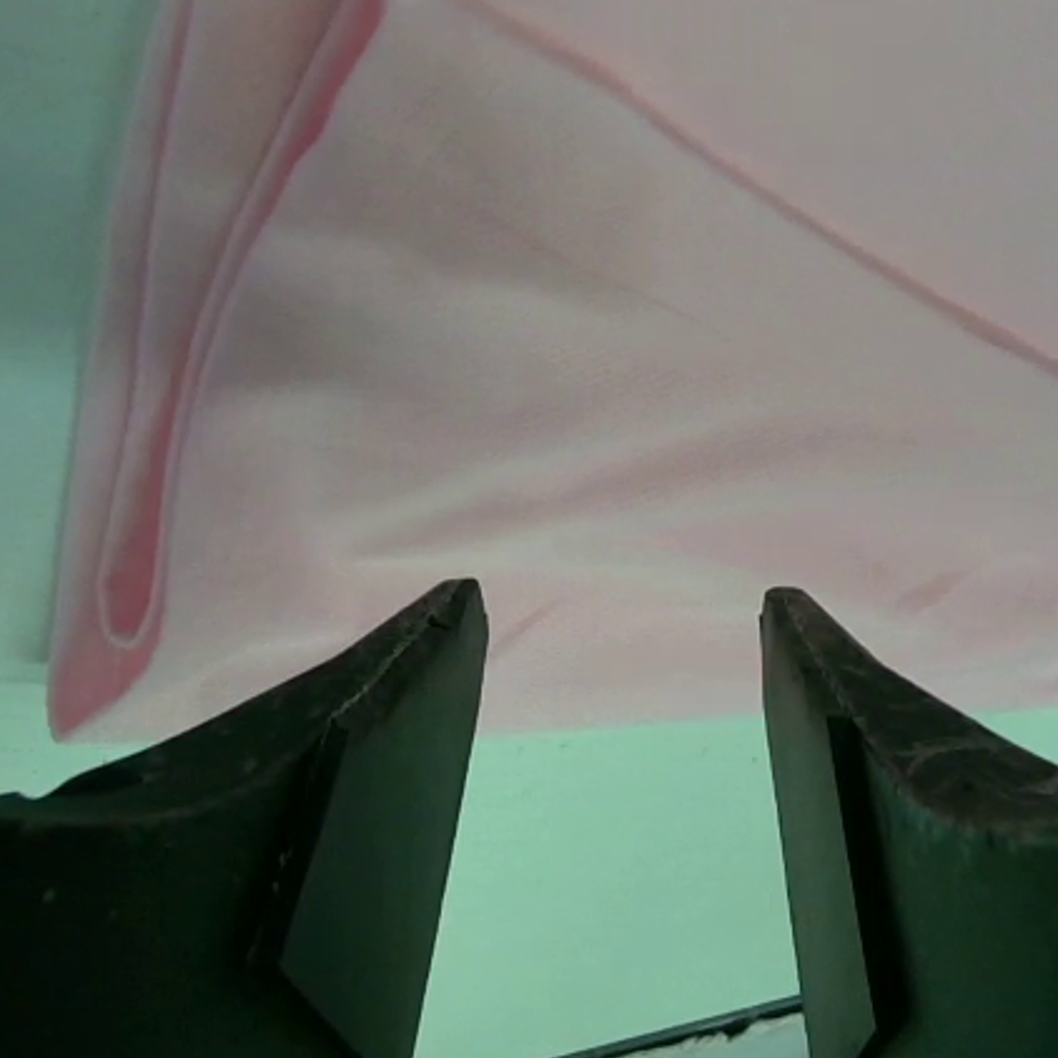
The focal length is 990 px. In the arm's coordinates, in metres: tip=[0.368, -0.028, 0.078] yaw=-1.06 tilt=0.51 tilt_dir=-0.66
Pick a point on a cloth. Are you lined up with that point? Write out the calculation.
Cloth: pixel (976, 274)
Spot straight below the gripper: (487, 412)
Error right in the picture: about 0.117 m
Error up in the picture: about 0.003 m
Picture right, in the arm's axes = (cos(yaw), sin(yaw)) = (cos(-1.06), sin(-1.06)) = (0.489, -0.872)
Picture up, in the arm's axes = (-sin(yaw), cos(yaw)) = (0.872, 0.489)
Move = error right * picture right + error up * picture up = 0.117 * (0.489, -0.872) + 0.003 * (0.872, 0.489) = (0.060, -0.101) m
Goal = tip + move = (0.368, -0.028) + (0.060, -0.101) = (0.428, -0.129) m
Length of the move = sqrt(0.060^2 + (-0.101)^2) = 0.117 m
Lined up (within 0.02 m)? 0.117 >= 0.02, so no
